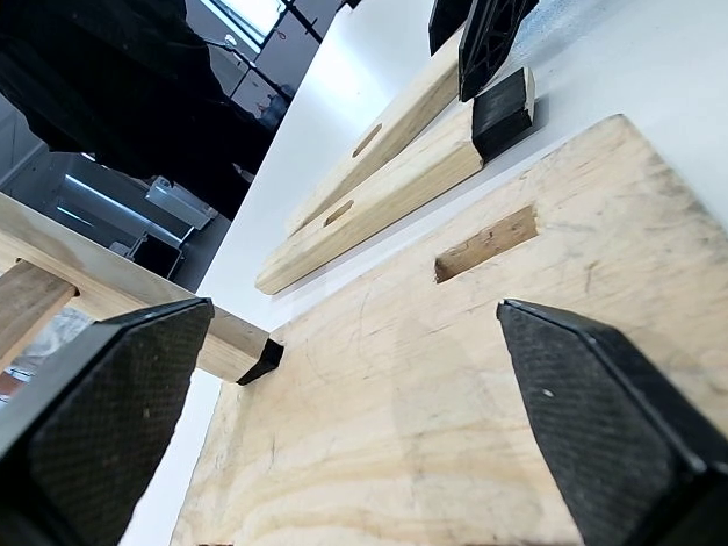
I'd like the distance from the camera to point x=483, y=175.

Roughly 18.4 centimeters

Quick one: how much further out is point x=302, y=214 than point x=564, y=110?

Roughly 14.0 centimeters

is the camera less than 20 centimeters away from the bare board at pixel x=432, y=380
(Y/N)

Y

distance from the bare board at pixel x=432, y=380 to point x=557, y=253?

Roughly 5.6 centimeters

